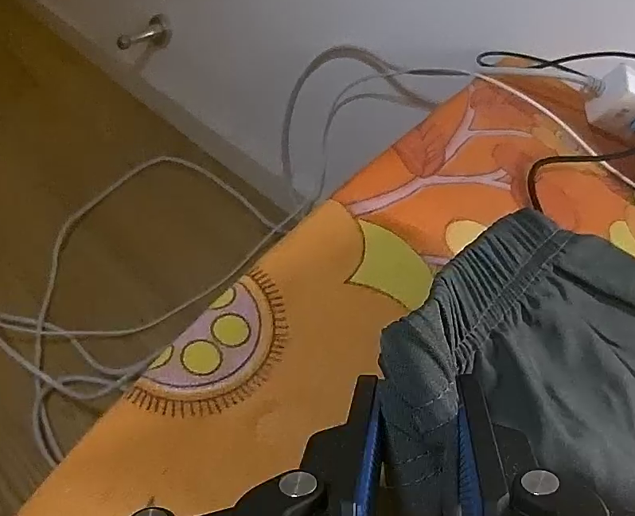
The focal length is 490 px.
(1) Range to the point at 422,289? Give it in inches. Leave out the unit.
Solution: 6.8
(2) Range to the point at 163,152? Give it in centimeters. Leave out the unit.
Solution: 66.8
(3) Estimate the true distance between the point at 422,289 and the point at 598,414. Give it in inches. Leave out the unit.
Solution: 3.1
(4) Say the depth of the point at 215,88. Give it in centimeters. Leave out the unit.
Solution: 61.9
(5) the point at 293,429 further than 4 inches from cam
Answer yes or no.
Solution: Yes.
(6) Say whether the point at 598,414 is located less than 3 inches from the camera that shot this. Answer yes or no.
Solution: No.
